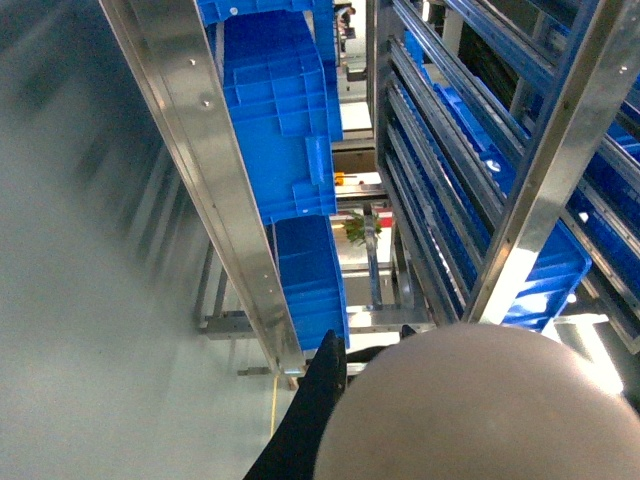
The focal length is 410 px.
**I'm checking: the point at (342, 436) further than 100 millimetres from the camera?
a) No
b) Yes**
a) No

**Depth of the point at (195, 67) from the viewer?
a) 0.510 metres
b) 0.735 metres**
a) 0.510 metres

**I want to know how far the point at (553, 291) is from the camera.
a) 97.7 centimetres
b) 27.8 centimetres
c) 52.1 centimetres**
a) 97.7 centimetres

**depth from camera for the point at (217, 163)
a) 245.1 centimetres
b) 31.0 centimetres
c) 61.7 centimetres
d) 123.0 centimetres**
c) 61.7 centimetres

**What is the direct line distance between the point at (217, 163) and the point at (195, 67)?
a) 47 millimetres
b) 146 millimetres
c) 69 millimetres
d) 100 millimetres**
b) 146 millimetres

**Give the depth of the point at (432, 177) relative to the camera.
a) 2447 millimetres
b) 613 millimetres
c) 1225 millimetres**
c) 1225 millimetres

